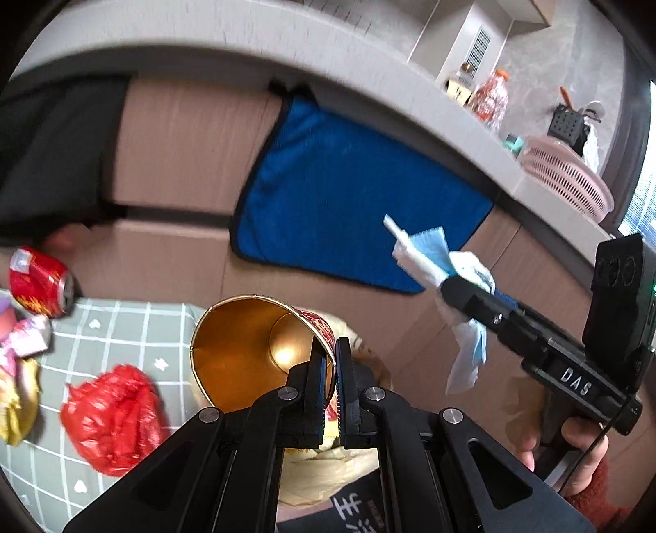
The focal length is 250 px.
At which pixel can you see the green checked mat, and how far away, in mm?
(123, 328), 222 mm

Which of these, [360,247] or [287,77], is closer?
[287,77]

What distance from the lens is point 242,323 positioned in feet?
0.42

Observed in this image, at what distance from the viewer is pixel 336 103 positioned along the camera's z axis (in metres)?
0.20

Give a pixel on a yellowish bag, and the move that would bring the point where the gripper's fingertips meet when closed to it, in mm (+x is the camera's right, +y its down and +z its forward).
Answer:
[324, 468], offset (-3, 139, 51)

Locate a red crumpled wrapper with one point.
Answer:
(111,418)

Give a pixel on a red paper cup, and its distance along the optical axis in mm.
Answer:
(254, 349), 137 mm

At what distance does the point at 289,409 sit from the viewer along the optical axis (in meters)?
0.07

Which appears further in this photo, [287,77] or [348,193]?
[348,193]

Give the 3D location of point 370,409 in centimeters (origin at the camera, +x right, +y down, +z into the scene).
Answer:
(1.4, 4.3, 7.2)

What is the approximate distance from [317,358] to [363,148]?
21.6 centimetres

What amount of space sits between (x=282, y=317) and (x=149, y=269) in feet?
0.68

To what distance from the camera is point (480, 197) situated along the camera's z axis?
0.34m

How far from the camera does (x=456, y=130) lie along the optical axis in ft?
0.74

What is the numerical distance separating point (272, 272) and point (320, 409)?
0.824 ft

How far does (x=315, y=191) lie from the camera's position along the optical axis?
246 mm

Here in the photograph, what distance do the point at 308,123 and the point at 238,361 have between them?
0.657 feet

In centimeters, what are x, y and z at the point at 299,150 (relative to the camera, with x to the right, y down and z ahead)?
(-2.7, -11.7, 21.2)

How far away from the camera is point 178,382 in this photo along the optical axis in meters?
0.21

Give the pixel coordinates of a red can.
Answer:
(37,282)

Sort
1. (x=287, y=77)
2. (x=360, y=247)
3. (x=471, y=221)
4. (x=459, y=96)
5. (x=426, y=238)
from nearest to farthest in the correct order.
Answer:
1. (x=426, y=238)
2. (x=287, y=77)
3. (x=360, y=247)
4. (x=471, y=221)
5. (x=459, y=96)

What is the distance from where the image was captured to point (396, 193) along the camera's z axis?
0.924 ft
